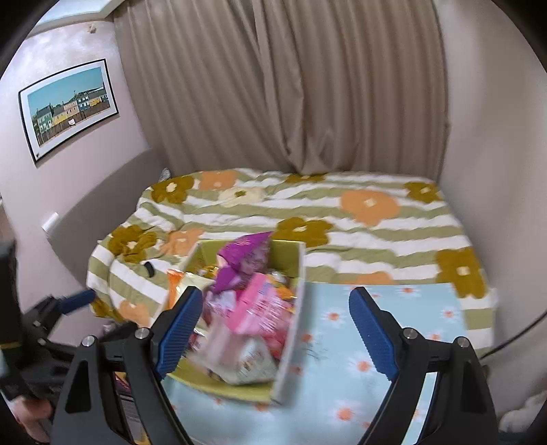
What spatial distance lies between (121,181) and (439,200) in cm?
182.6

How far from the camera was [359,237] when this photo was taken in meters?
0.771

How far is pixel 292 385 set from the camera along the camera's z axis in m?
0.305

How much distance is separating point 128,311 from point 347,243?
3.026 feet

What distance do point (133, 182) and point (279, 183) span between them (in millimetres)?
953

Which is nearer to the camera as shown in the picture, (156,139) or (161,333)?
(161,333)

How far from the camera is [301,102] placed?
972mm

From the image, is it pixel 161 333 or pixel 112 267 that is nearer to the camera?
pixel 161 333

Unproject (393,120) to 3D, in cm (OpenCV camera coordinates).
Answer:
(73.5, -69.4, 100.0)

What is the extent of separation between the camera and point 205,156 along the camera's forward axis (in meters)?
1.315

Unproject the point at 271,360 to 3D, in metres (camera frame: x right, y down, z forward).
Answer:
(-0.004, 0.195, 0.280)

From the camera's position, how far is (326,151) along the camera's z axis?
3.870ft

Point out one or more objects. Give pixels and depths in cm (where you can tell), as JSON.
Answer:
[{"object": "box", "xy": [293, 338]}, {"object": "purple bag", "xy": [244, 257], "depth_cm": 35.5}]

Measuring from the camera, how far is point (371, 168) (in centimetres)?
122.2

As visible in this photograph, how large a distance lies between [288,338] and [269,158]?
46.39 inches

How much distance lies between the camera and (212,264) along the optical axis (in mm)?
469

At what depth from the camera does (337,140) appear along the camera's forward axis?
3.692ft
